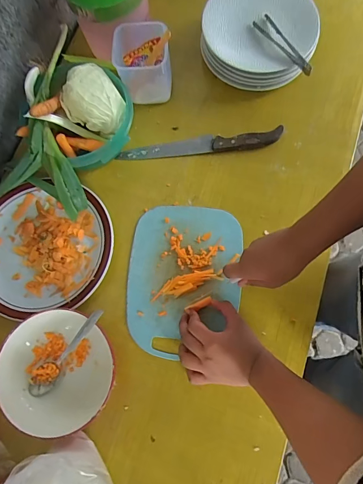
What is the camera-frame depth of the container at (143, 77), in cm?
62.1
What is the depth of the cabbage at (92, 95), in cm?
57.2
